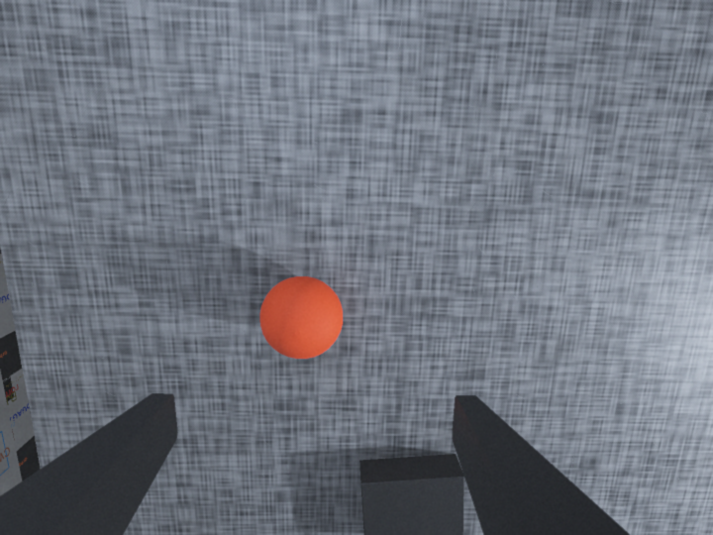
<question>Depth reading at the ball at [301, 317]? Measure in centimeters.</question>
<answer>approx. 27.7cm</answer>
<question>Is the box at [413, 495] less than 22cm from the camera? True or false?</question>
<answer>false</answer>
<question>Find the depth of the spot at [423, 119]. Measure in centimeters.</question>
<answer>approx. 30.3cm</answer>
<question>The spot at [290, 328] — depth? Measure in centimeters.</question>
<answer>approx. 27.7cm</answer>
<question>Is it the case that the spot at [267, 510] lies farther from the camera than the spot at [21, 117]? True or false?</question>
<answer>true</answer>
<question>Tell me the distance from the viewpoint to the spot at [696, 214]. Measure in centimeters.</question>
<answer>approx. 32.6cm</answer>
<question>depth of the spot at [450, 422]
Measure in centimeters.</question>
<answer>approx. 36.4cm</answer>
